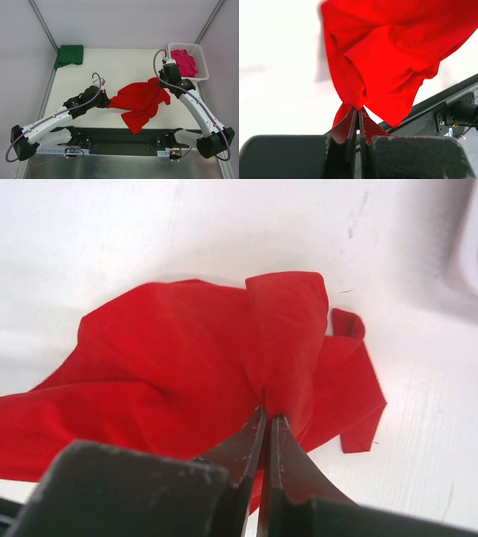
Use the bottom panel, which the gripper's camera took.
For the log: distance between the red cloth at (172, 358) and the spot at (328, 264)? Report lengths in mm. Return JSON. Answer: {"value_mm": 207}
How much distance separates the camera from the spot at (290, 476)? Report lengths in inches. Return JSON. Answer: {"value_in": 3.1}
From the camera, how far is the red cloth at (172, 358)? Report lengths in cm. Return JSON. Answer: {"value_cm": 30.3}
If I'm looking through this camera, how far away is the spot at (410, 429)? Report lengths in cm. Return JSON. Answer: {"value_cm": 33.7}
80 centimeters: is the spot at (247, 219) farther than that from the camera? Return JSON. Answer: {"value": false}
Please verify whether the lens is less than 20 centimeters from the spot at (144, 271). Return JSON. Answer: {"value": false}
